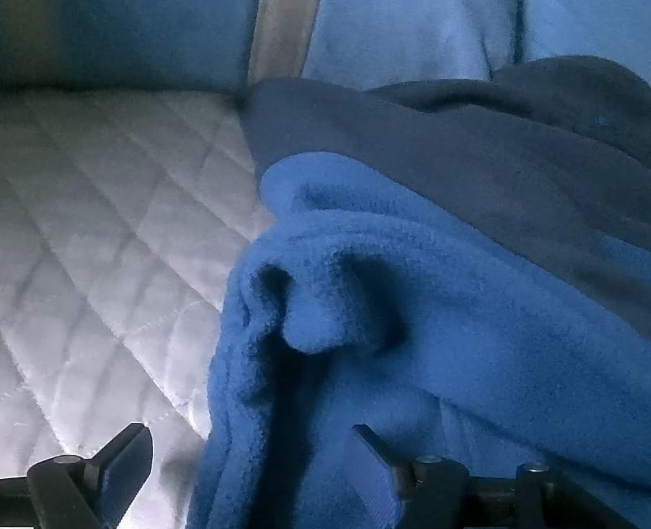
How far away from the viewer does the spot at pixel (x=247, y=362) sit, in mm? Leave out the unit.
152
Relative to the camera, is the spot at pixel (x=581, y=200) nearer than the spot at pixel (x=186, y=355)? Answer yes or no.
No
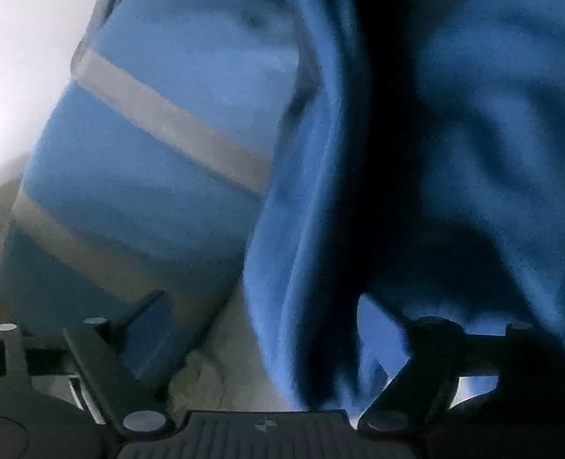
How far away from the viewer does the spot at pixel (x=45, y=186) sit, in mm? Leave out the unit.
410
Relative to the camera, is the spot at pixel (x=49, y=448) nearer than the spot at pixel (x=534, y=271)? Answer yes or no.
Yes
